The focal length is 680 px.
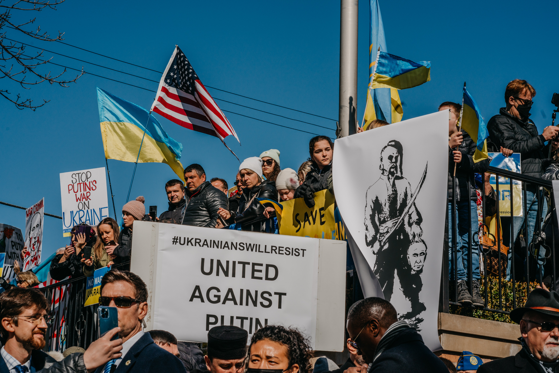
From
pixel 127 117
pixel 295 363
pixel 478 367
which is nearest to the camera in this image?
pixel 295 363

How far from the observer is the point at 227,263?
6.10 m

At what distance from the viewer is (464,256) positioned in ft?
21.9

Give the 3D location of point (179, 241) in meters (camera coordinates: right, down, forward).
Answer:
(-0.90, 0.50, 6.12)

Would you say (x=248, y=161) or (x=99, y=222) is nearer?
(x=248, y=161)

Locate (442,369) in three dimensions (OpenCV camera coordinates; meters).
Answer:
(0.91, 1.03, 3.79)

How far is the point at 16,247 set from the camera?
15.5m

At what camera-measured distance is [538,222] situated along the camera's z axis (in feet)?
24.4

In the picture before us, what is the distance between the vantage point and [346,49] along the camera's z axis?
7355 millimetres

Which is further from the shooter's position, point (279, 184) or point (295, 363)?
point (279, 184)

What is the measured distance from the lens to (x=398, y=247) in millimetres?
5613

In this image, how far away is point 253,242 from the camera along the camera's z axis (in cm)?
621

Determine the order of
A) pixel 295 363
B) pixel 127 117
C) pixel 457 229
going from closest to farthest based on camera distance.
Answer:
pixel 295 363
pixel 457 229
pixel 127 117

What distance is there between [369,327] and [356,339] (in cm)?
14

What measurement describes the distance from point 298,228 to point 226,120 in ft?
11.1

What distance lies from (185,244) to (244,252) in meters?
0.54

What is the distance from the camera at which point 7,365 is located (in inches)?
166

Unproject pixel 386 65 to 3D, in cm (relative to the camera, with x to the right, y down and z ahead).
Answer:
(120, -135, 758)

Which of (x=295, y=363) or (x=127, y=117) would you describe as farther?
(x=127, y=117)

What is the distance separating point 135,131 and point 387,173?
6.17 metres

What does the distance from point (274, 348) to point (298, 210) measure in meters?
2.94

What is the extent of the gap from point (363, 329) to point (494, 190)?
485 centimetres

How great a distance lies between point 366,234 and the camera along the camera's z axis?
583 cm
